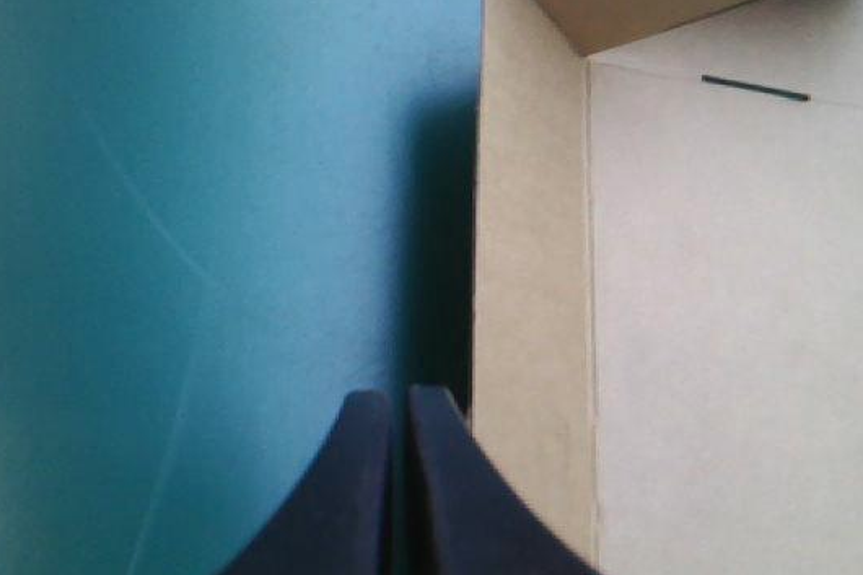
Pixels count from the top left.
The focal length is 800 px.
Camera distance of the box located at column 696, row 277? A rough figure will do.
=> 357 mm
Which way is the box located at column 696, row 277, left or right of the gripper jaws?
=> right
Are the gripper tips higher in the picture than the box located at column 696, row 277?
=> no
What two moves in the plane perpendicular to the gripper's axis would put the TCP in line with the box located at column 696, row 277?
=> 135 mm right, then 71 mm down
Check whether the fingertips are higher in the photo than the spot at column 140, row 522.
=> yes
